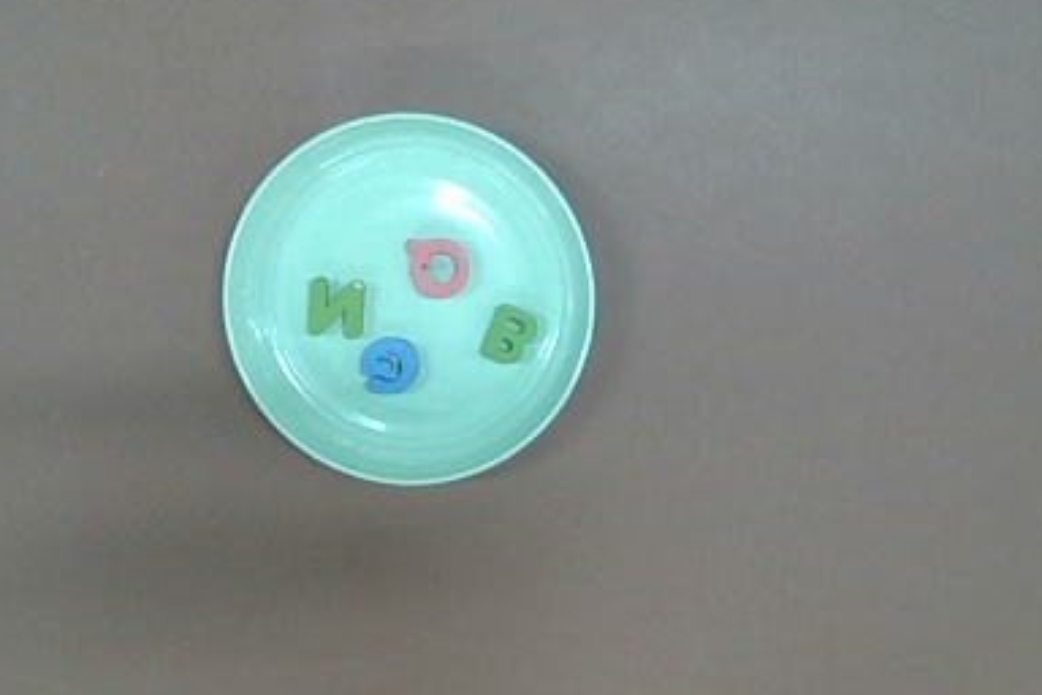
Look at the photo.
In a top-bottom mirrored copy of this photo, which side shows the green p-like letter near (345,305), left or right?
[A] left
[B] right
[A]
Is more or less of the green p-like letter found on the photo's right half than on its left half?
[A] less
[B] more
[A]
